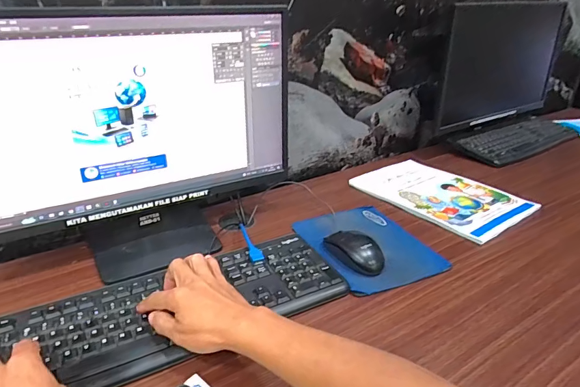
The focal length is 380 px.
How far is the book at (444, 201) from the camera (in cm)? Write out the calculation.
Edges: (348, 181), (541, 205)
Actual span ≈ 39.4 cm
Span in the image = √((541 − 348)² + (205 − 181)²) = 194 px
Depth = focal length × actual span ÷ span in the image = 380 × 39.4 ÷ 194 = 77.2 cm
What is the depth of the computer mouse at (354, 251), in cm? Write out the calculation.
Edges: (327, 236), (381, 272)
Actual span ≈ 10.0 cm
Span in the image = √((381 − 327)² + (272 − 236)²) = 65 px
Depth = focal length × actual span ÷ span in the image = 380 × 10.0 ÷ 65 = 58.5 cm
